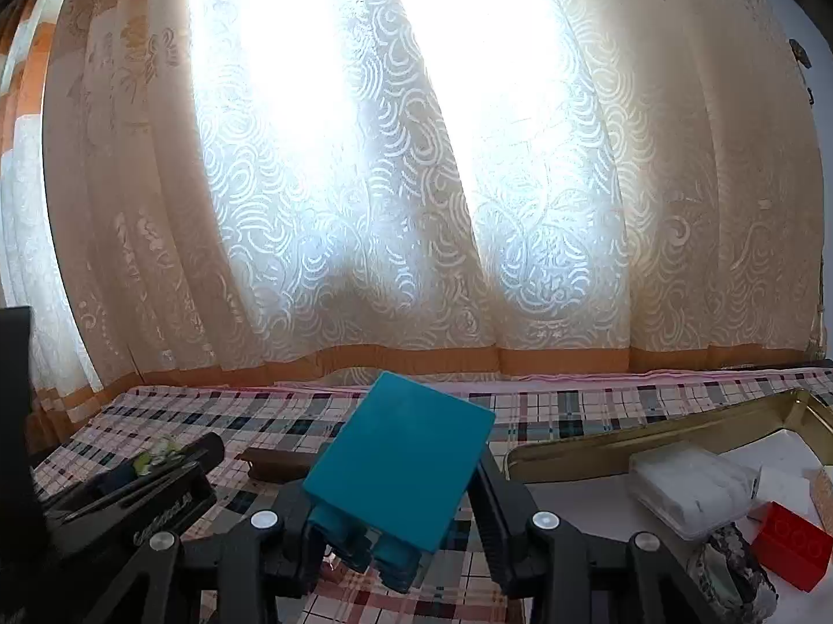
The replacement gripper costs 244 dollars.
Query: what depth is the white box at (687, 488) at
Measure in cm.
Result: 13.2
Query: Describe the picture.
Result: A black gripper holds a teal block above a plaid cloth, with a gold-edged tray of small items to the right and backlit patterned curtains behind.
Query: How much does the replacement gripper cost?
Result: It costs 244 dollars.
Query: How wide should I open the fingers to get around the teal brick at (404, 465), in cm?
Result: 3.1
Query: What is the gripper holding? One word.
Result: Block
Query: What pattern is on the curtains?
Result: The curtains have a swirling, curly pattern.
